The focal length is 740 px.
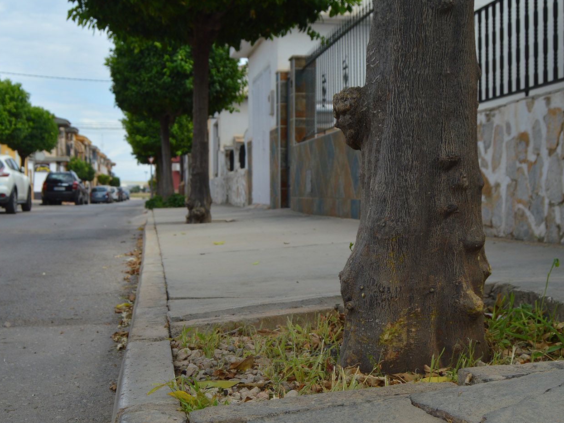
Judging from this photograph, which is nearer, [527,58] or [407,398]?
[407,398]

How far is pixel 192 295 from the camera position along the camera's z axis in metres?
4.31

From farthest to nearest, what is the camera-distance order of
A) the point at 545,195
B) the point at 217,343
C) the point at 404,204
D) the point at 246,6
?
the point at 246,6 → the point at 545,195 → the point at 217,343 → the point at 404,204

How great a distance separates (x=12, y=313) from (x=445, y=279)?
305 centimetres

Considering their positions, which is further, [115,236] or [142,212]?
[142,212]

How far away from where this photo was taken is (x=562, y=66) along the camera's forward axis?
260 inches

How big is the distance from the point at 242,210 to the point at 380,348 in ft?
49.6

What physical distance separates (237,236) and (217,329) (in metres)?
5.39

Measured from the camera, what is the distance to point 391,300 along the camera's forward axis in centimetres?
250

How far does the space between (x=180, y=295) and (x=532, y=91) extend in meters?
4.23

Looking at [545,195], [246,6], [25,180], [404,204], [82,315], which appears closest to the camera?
[404,204]

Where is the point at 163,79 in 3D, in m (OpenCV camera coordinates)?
(-3.89, -4.33, 24.74)

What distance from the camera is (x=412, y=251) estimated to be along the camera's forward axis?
2.51 m

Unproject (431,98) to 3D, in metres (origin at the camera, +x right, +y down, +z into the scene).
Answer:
(0.51, -0.39, 2.56)

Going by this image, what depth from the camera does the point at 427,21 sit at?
257cm

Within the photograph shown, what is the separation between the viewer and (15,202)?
65.1 ft

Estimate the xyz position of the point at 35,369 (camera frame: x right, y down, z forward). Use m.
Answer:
(-1.11, 0.71, 3.32)

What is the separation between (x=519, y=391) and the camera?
1.96 m

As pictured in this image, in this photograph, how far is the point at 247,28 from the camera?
38.1 feet

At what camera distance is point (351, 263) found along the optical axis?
8.64 feet

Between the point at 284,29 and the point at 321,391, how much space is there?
32.6 feet

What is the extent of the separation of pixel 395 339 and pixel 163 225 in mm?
9226

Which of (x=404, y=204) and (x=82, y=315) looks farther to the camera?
(x=82, y=315)
